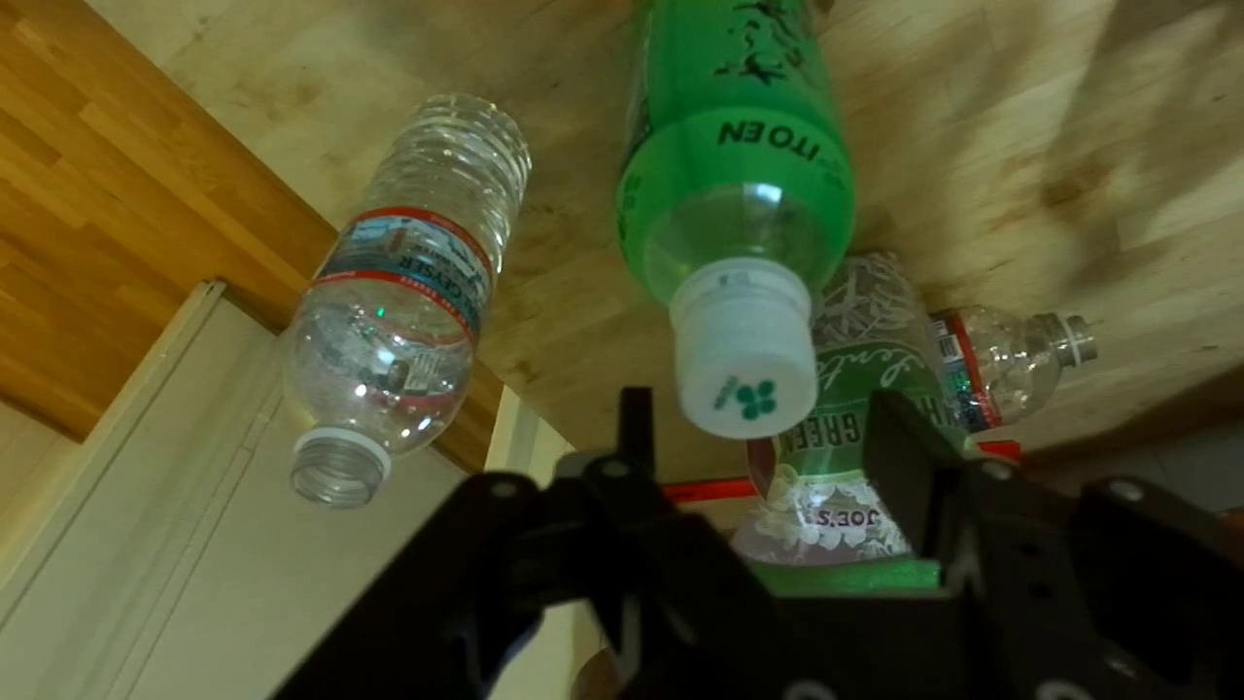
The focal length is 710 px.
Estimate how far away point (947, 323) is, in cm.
38.9
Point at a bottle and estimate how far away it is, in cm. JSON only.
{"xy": [382, 333], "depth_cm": 23.0}
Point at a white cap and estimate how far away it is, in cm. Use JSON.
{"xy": [741, 307], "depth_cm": 14.5}
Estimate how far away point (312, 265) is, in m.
1.627
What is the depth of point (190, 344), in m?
1.593
